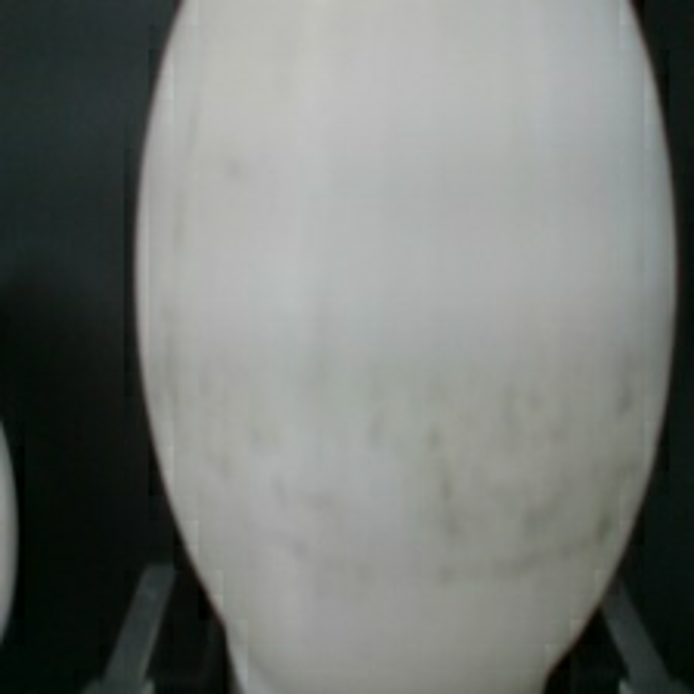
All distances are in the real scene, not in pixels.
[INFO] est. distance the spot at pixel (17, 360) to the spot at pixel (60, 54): 5.2 cm.
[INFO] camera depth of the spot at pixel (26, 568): 14.8 cm.
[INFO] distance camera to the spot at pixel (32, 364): 14.3 cm.
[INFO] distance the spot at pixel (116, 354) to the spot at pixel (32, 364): 2.7 cm.
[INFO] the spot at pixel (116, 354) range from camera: 13.9 cm.
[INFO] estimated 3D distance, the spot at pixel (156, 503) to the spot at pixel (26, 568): 4.5 cm.
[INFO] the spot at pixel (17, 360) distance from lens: 14.4 cm.
